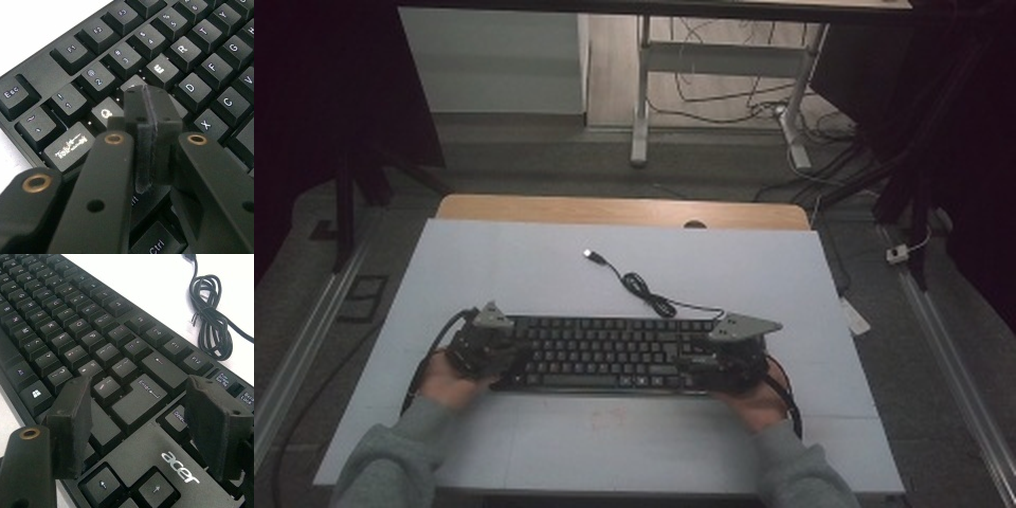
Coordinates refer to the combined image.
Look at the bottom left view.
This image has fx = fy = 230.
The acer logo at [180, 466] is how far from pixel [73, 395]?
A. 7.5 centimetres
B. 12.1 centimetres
A
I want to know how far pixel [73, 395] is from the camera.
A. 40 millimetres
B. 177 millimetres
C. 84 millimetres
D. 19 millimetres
C
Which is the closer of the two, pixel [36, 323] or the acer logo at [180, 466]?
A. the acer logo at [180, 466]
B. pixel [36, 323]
A
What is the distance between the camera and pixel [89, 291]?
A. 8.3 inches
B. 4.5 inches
A
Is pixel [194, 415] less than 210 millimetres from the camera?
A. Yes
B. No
A
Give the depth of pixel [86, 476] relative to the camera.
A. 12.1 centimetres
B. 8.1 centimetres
A
